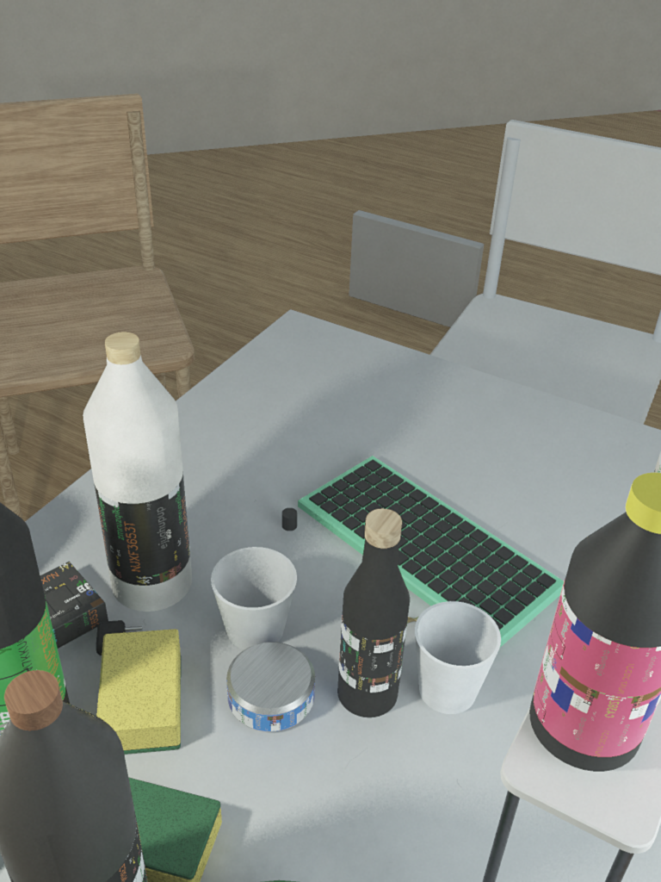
- camera-to-bottle at (138, 480) distance: 86 centimeters
- the sponge at (142, 689) vs the spot at (219, 490) nearer camera: The sponge at (142, 689)
- Euclidean distance the spot at (437, 594) to the cup at (457, 646): 9 centimeters
- farther one between the cup at (457, 646) and the spot at (336, 521): The spot at (336, 521)
- farthest of the can at (270, 686) and the spot at (328, 34): The spot at (328, 34)
- depth reading for the spot at (422, 116): 419 centimeters
